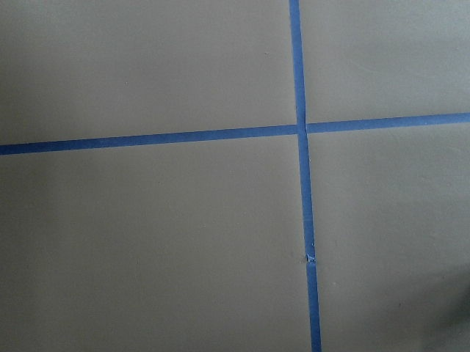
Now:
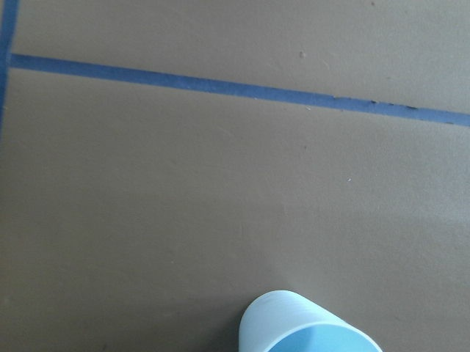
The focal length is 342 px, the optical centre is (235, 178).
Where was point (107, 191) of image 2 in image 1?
[384, 203]
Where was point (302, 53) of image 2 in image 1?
out of view
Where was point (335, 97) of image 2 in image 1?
out of view
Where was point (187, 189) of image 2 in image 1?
[436, 194]
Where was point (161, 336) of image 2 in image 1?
[435, 294]
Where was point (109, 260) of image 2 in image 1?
[393, 249]
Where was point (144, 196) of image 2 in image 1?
[408, 203]
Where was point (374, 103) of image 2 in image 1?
out of view
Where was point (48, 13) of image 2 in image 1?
[324, 91]
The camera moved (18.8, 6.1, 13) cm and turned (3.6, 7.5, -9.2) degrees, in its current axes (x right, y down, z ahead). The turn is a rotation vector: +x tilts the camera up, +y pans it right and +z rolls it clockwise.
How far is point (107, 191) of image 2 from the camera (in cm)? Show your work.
In image 1: (384, 203)
Lens distortion: small
With the camera's turn undone = (384, 203) rotated by (-3.6, -7.5, 9.2) degrees = (327, 242)
Disparity in x = 327 - 107 = 220 px
Pixels from centre = 327 - 235 = 92 px
Depth = (focal length · move right - pixels from centre · move ahead) / disparity = (342 · 18.8 - 92 · 13) / 220 = (6429.6 - 1196) / 220 = 5233.6 / 220 = 23.8 cm
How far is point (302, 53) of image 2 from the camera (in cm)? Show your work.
In image 1: out of view, so can't triangulate
Estimated depth ≈ 26.2 cm
